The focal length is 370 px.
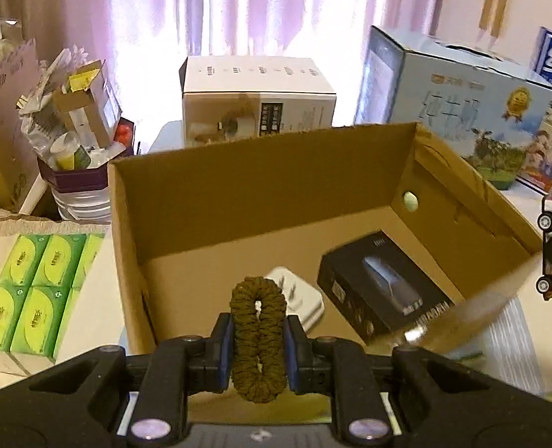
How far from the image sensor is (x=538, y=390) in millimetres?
285

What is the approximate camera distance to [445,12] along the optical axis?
1.03 m

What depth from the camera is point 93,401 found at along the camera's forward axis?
0.213 ft

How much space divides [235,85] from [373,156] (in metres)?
0.17

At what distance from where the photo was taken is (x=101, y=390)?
70mm

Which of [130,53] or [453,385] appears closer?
[453,385]

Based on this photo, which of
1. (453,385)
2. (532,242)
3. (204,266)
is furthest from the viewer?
(204,266)

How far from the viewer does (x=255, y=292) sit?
140mm

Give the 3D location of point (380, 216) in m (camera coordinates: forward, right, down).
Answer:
(0.453, 0.130, -0.010)

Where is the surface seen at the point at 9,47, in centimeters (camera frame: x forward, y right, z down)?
(81.0, -79.3, -54.1)

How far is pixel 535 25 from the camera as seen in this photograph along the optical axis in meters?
0.59

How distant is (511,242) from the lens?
295 millimetres

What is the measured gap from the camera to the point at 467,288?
360 mm

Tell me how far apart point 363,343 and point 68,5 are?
1.49 meters

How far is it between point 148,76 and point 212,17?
1.150 feet

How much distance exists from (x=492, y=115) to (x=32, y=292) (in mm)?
749

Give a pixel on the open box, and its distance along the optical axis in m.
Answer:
(261,175), 0.352 m

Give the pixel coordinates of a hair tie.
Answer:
[258,340]

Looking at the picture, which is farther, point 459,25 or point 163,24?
point 163,24
